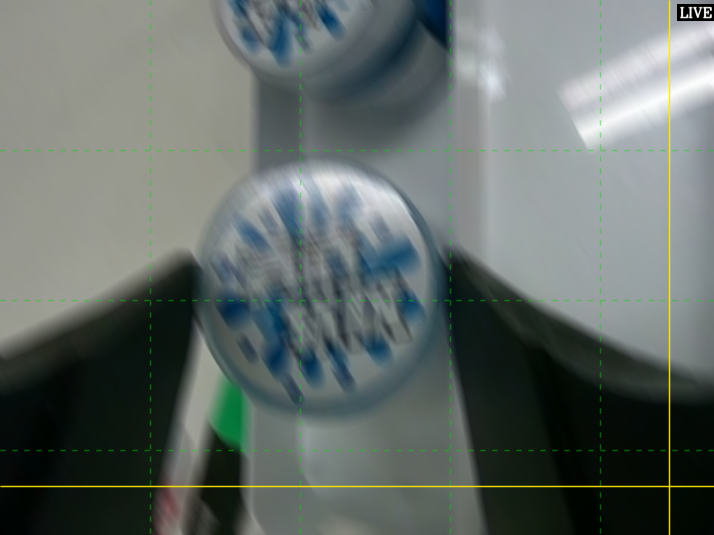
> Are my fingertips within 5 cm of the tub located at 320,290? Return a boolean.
true
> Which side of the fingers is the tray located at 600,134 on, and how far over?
9.4 cm to the right
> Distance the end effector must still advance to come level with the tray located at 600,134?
6.0 cm
